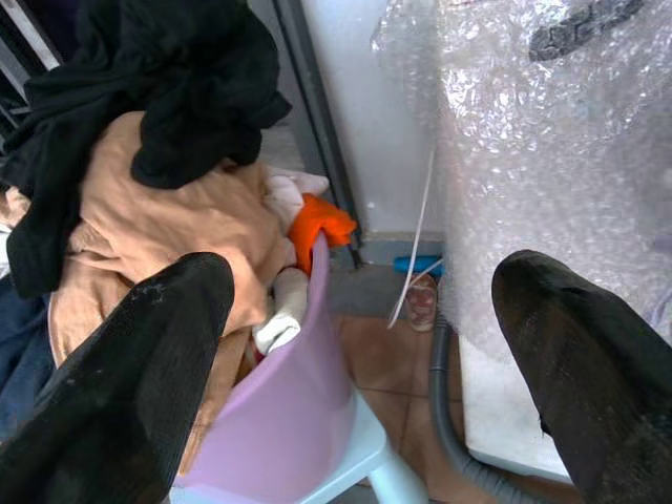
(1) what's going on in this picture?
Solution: a gripper with two dark fingers is over a pile of clothes in a purple tub on a light blue stool, next to something covered in bubble wrap.
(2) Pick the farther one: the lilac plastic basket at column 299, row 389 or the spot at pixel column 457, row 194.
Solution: I think the lilac plastic basket at column 299, row 389.
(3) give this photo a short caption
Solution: laundry tub beside a bubble-wrapped object
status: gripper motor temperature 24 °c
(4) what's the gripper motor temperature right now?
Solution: the gripper motor is at 24 °c.
